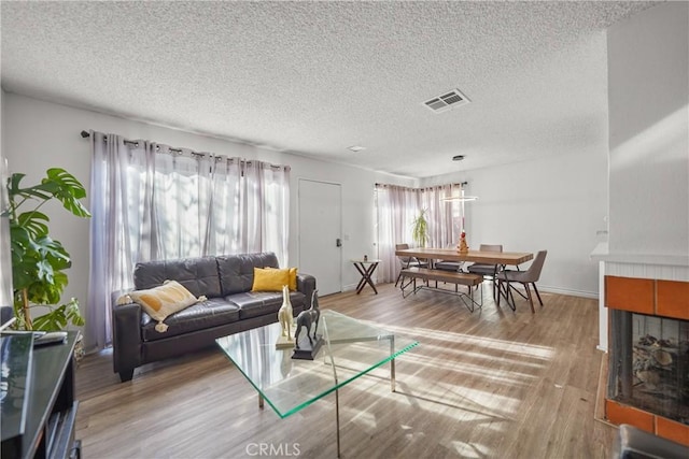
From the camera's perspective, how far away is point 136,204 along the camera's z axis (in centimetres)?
299

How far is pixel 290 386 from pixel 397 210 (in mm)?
5173

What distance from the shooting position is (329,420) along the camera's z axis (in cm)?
173

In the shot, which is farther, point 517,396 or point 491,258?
point 491,258

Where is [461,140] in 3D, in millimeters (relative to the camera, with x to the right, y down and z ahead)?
(1657, -1268, 3861)

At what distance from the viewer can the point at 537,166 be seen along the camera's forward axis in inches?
198

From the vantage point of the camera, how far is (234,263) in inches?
134

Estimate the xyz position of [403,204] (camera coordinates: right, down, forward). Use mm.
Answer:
(1366, -576, 6336)

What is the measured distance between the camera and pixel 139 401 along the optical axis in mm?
1944

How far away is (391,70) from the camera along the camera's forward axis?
6.98 feet

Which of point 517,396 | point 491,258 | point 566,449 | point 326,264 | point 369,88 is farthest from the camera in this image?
point 326,264

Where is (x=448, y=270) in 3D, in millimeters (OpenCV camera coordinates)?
(1843, 726, 4828)

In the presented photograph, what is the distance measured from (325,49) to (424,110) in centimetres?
140

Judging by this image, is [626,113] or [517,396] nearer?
[626,113]

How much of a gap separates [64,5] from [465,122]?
340 cm

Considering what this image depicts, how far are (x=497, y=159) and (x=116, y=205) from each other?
5693 mm

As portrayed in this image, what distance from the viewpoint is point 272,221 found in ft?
13.8

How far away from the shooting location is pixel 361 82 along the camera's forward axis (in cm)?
230

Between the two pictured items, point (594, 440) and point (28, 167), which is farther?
point (28, 167)

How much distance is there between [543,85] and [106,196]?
4.31 meters

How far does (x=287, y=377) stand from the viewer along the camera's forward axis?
5.02 feet

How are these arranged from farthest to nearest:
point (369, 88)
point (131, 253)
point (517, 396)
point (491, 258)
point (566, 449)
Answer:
1. point (491, 258)
2. point (131, 253)
3. point (369, 88)
4. point (517, 396)
5. point (566, 449)

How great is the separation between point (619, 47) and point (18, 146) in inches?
185
